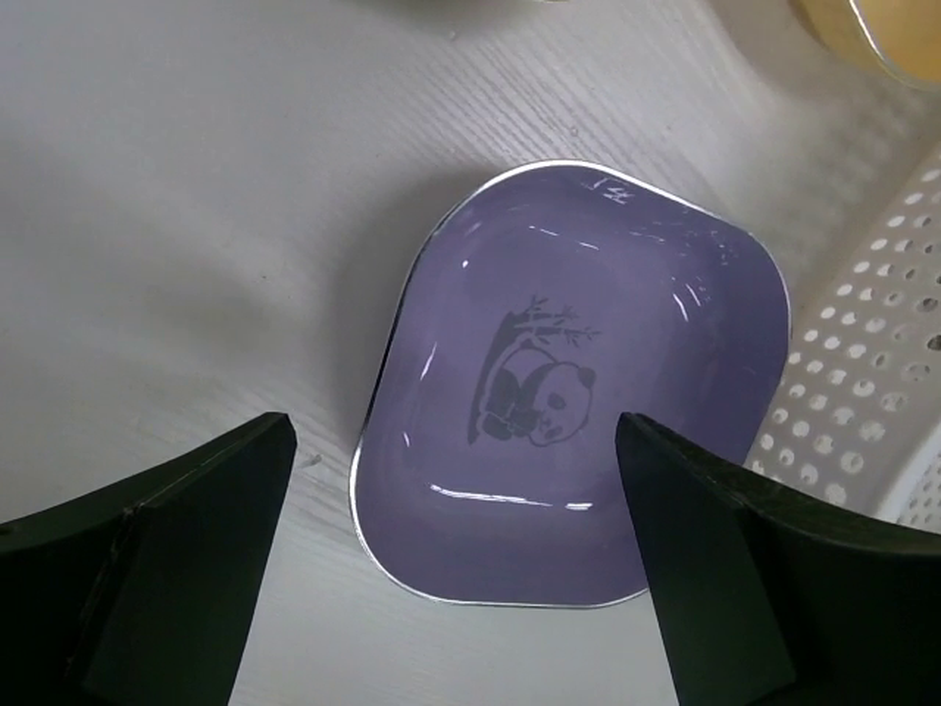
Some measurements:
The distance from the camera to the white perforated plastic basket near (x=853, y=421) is 7.3 in.
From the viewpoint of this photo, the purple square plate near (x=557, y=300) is 7.9 in away.
